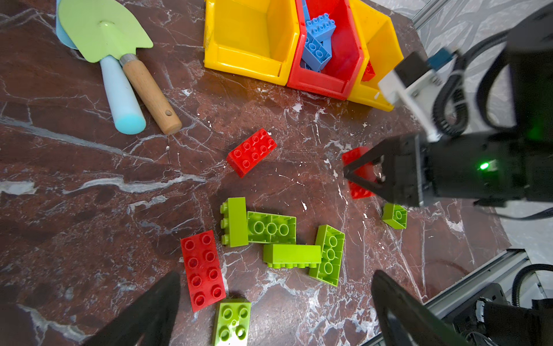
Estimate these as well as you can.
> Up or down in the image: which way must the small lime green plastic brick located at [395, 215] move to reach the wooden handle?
up
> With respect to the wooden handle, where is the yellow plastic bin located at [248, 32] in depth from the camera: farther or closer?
farther
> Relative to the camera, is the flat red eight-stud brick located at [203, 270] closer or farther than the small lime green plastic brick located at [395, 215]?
closer
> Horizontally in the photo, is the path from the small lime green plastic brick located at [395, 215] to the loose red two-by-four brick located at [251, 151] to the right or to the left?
left
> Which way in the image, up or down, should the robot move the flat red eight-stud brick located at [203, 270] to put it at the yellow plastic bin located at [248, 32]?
up
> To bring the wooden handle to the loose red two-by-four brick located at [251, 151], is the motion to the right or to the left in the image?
right
